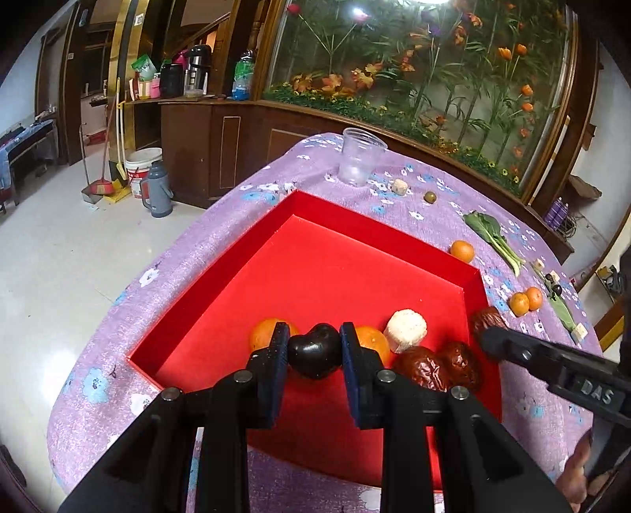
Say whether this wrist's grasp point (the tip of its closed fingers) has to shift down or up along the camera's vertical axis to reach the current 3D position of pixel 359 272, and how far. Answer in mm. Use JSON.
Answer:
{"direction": "up", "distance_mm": 28}

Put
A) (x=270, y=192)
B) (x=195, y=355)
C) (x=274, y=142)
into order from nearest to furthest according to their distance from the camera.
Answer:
(x=195, y=355) < (x=270, y=192) < (x=274, y=142)

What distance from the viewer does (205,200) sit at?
143.1 cm

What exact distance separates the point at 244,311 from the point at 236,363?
4.2 centimetres

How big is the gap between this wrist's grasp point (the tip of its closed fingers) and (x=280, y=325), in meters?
0.02

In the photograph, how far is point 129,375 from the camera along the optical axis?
0.11 m

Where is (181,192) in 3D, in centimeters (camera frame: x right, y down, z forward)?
(-90.7, -49.8, 142.2)

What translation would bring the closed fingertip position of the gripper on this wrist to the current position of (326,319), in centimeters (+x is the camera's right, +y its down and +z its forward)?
(0.9, 0.6, 5.2)

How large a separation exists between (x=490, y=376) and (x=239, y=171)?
1577 millimetres

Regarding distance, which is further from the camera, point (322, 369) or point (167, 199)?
point (167, 199)

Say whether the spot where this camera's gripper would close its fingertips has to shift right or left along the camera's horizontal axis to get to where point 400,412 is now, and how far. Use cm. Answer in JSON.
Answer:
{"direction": "right", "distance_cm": 2.6}

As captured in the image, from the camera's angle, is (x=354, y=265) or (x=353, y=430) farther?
(x=354, y=265)

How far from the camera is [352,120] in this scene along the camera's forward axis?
1.11 metres

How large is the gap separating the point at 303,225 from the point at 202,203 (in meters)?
1.44

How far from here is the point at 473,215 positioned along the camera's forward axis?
0.41 metres

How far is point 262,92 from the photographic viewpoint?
111.2cm

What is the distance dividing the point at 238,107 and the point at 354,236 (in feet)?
4.21

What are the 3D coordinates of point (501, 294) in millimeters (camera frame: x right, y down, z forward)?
(267, 41, 269)

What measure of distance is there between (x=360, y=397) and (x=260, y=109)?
1.45 metres

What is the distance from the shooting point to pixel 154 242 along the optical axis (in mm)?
1181

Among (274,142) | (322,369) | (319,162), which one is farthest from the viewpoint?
(274,142)

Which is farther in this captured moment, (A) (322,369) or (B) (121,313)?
(B) (121,313)

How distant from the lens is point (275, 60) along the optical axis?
99.7cm

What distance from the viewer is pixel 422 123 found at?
1088 millimetres

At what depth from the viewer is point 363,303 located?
0.669 ft

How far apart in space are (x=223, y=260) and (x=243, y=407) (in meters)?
0.12

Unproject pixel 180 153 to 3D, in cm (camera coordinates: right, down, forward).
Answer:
(-84.3, -70.6, 123.9)
